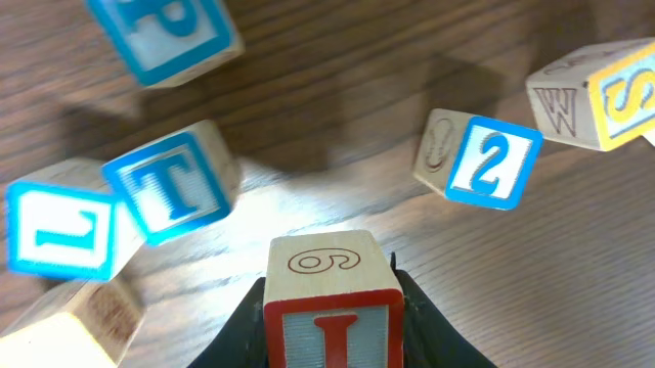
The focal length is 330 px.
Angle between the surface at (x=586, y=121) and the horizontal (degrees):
88
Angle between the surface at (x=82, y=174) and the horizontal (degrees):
87
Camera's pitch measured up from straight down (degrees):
19
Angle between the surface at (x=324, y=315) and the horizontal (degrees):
5
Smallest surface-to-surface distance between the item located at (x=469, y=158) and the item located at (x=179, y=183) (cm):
7
